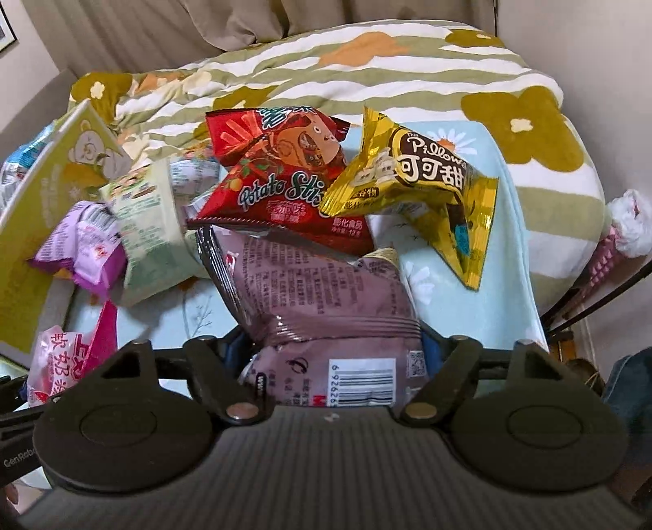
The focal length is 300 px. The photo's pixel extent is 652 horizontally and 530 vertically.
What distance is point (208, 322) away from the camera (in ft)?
0.643

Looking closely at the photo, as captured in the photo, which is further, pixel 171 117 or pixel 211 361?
pixel 171 117

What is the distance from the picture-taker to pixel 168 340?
19.4 centimetres

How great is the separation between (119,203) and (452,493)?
0.761 ft

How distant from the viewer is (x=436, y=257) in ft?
0.612

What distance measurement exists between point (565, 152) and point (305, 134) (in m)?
0.507

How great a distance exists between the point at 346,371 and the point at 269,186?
119mm

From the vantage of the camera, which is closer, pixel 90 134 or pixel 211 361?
pixel 211 361

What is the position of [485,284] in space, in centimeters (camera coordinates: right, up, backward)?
(9.4, -2.0, -16.6)

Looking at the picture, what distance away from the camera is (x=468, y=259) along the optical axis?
0.538ft

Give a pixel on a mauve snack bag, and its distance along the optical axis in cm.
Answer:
(326, 309), 10.7 cm

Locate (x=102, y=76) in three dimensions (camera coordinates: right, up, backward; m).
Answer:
(-0.950, 0.727, -0.833)

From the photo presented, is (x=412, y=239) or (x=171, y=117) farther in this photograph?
(x=171, y=117)

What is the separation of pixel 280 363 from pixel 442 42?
985 millimetres

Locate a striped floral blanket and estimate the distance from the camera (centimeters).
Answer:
[366,69], 68.7 centimeters

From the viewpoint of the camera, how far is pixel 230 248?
11.7 centimetres

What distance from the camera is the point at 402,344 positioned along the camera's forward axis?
10.3 centimetres

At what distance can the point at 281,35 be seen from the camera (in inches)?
41.17

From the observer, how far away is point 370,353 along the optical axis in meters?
0.099
